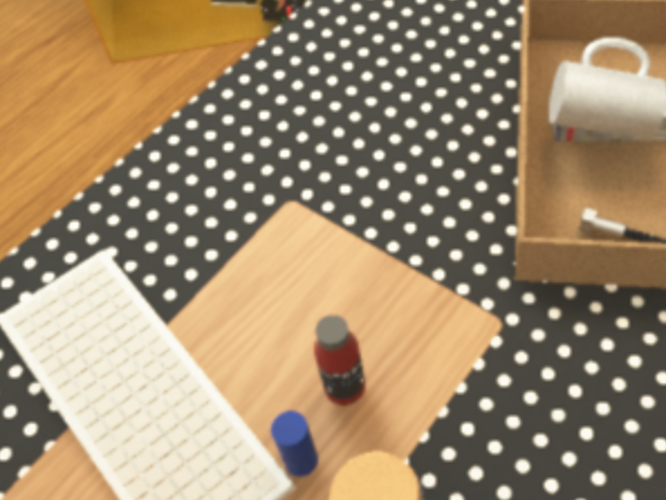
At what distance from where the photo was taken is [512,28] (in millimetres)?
1177

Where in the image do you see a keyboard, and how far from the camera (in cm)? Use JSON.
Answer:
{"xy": [146, 413], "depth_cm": 90.6}

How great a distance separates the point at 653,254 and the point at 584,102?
0.184 m

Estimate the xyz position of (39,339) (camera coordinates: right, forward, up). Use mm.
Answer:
(-302, 966, -92)

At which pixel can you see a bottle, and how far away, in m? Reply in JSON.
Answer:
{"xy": [339, 362], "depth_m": 0.828}

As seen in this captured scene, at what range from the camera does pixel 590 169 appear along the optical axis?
102.7 centimetres

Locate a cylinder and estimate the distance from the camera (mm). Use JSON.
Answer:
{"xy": [294, 442], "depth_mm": 800}

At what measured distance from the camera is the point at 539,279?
95.0 cm

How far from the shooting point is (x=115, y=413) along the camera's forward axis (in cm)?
90.7

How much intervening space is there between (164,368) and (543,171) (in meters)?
0.479

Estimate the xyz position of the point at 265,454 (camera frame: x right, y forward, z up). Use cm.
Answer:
(-6.2, 86.7, -19.4)

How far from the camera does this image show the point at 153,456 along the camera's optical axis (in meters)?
0.880

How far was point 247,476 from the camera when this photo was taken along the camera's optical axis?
0.857 meters

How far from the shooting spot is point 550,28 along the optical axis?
3.726 ft

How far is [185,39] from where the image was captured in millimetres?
2597
